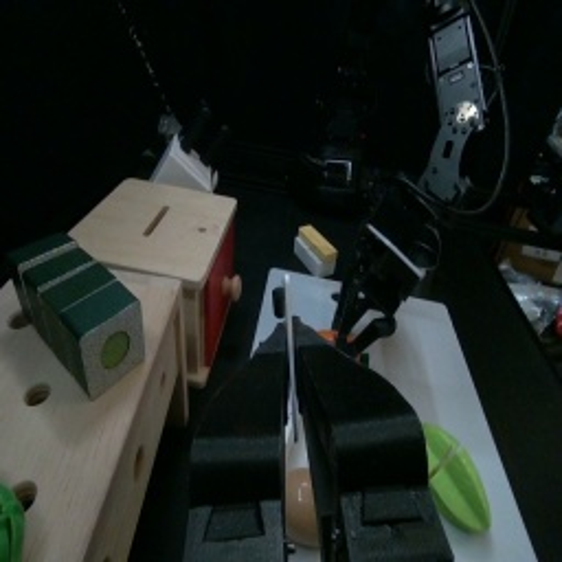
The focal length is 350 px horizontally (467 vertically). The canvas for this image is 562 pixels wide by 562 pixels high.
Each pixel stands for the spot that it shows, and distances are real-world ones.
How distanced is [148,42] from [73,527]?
84.5 cm

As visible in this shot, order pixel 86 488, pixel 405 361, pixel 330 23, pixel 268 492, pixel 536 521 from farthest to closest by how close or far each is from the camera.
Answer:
pixel 330 23 → pixel 405 361 → pixel 536 521 → pixel 86 488 → pixel 268 492

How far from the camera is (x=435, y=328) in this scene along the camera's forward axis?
0.497 meters

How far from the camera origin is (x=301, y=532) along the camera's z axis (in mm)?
272

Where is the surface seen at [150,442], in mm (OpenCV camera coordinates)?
(-93, 84, 242)

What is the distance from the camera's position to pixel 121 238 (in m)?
0.353

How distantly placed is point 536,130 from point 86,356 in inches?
38.40

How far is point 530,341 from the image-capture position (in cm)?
50.4

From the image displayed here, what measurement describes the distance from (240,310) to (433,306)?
0.977 feet

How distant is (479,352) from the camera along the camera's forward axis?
0.476 meters

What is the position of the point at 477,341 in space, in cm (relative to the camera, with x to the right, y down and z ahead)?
(28.1, 6.3, 49.1)

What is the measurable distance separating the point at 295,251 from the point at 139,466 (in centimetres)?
40.7

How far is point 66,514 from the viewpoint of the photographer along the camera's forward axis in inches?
6.18

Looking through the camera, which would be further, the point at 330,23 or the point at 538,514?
the point at 330,23

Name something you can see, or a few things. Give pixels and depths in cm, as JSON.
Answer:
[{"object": "green block", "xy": [77, 308], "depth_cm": 19.2}]

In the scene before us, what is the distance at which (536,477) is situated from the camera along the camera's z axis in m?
0.358

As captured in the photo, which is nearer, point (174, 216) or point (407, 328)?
point (174, 216)

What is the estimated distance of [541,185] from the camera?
0.770m
